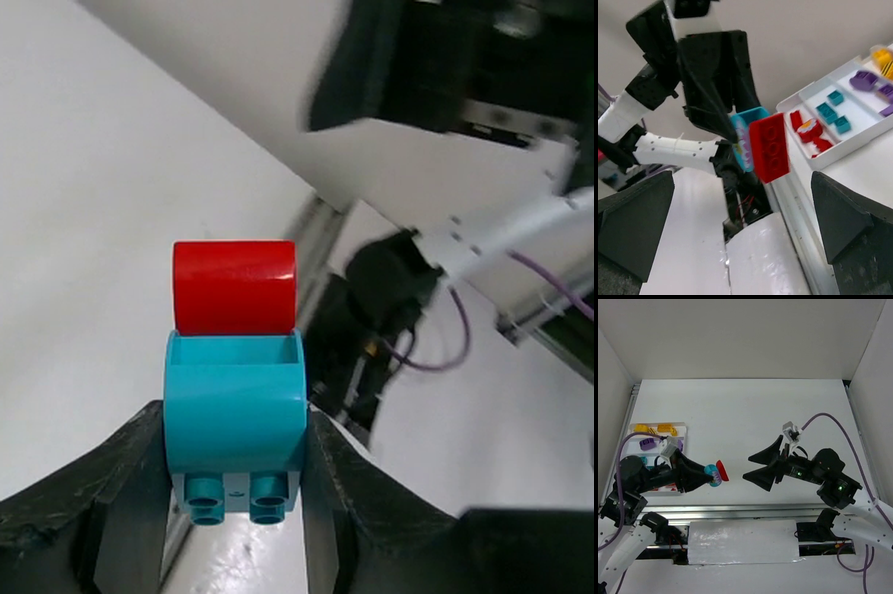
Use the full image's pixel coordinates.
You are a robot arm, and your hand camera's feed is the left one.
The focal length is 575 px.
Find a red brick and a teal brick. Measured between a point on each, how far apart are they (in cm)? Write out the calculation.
Red brick: pixel (234, 282), depth ≈ 14.6 cm
Teal brick: pixel (237, 409), depth ≈ 13.0 cm
Gap across the image ≈ 3.1 cm
Depth gap = 14.6 − 13.0 = 1.6 cm
Total distance = √(gap across the image² + depth gap²) = √(3.1² + 1.6²) = 3.5 cm
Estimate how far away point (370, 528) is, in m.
0.071
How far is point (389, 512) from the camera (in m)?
0.079
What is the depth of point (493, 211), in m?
0.533
